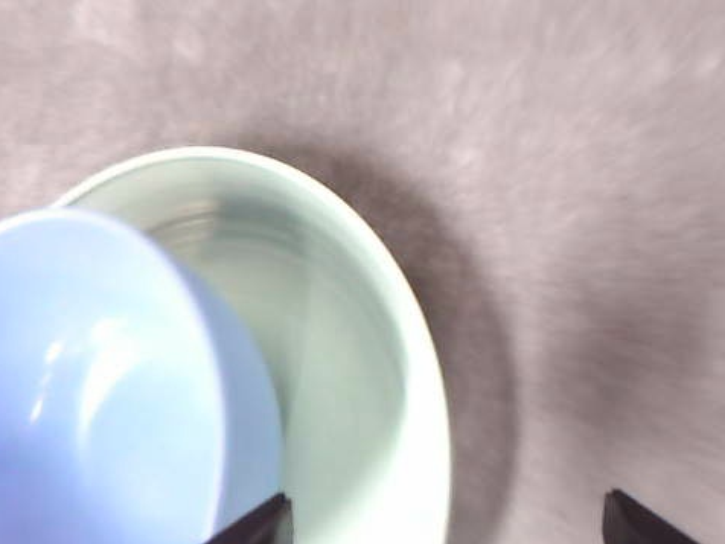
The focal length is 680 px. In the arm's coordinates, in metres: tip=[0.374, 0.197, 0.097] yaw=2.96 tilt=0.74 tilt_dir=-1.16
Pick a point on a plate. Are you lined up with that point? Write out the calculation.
Plate: pixel (380, 428)
Spot straight below the gripper: (563, 513)
Gap right in the picture ≈ -0.050 m
Gap up in the picture ≈ 0.023 m
Picture right, in the arm's axes = (cos(yaw), sin(yaw)) = (cos(2.96), sin(2.96)) = (-0.984, 0.181)
Picture up, in the arm's axes = (-sin(yaw), cos(yaw)) = (-0.181, -0.984)
Move = gap right × picture right + gap up × picture up = -0.050 × (-0.984, 0.181) + 0.023 × (-0.181, -0.984) = (0.045, -0.032) m
New position = tip + move = (0.374, 0.197) + (0.045, -0.032) = (0.419, 0.165) m
Length of the move = √(0.045² + (-0.032)²) = 0.055 m
Lined up (within 0.02 m)? 0.055 ≥ 0.02, so no
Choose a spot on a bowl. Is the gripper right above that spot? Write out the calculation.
Bowl: pixel (84, 445)
Spot straight below the gripper: (563, 513)
Gap right in the picture ≈ -0.156 m
Gap up in the picture ≈ 0.020 m
Picture right, in the arm's axes = (cos(yaw), sin(yaw)) = (cos(2.96), sin(2.96)) = (-0.984, 0.181)
Picture up, in the arm's axes = (-sin(yaw), cos(yaw)) = (-0.181, -0.984)
Move = gap right × picture right + gap up × picture up = -0.156 × (-0.984, 0.181) + 0.020 × (-0.181, -0.984) = (0.150, -0.048) m
New position = tip + move = (0.374, 0.197) + (0.150, -0.048) = (0.524, 0.149) m
Length of the move = √(0.150² + (-0.048)²) = 0.157 m
Lined up (within 0.02 m)? 0.157 ≥ 0.02, so no
